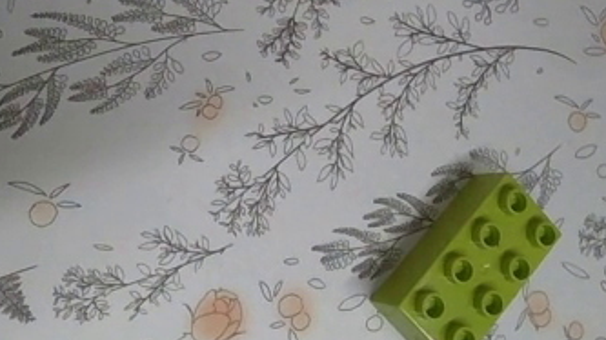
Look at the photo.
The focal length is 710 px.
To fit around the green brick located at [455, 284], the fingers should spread 35 mm.
